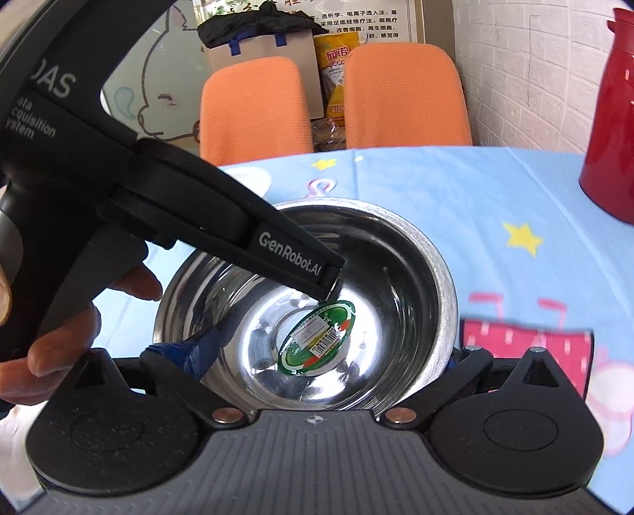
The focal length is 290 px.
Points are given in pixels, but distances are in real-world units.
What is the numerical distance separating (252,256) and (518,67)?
887 mm

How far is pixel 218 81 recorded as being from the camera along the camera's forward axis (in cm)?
76.1

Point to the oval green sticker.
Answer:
[317, 337]

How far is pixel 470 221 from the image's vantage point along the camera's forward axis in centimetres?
28.0

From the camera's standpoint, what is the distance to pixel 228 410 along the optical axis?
5.8 cm

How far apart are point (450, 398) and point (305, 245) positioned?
6.6 centimetres

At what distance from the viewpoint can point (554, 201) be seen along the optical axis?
28.6 centimetres

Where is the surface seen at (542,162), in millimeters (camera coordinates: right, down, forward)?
(360, -153, 355)

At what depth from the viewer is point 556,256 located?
0.22 metres

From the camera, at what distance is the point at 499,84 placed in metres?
0.67

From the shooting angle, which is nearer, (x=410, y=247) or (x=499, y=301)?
(x=410, y=247)

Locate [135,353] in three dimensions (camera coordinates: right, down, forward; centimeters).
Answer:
(-16.3, 8.6, 21.9)

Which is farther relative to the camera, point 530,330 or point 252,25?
point 252,25

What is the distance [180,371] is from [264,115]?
0.84 meters

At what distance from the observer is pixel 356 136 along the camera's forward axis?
79.6cm

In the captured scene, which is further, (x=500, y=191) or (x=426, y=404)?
(x=500, y=191)

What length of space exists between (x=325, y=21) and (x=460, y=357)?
132.0cm

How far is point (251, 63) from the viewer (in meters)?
0.73
